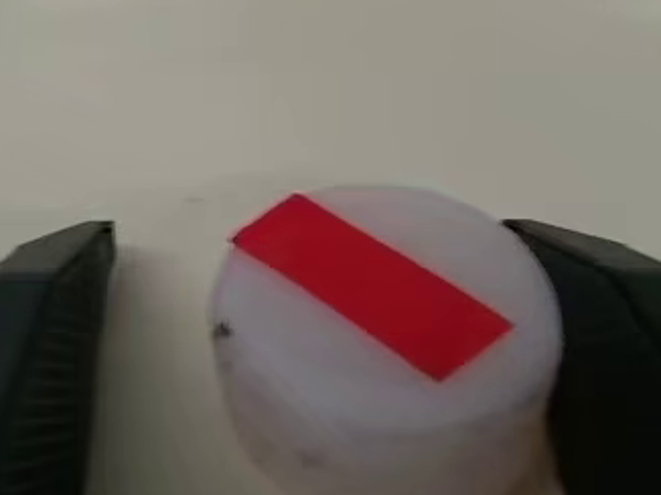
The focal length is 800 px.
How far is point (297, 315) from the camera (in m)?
0.082
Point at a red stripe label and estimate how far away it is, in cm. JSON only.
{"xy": [392, 297], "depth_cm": 8.2}
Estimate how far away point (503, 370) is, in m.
0.076
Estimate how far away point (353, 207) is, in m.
0.091
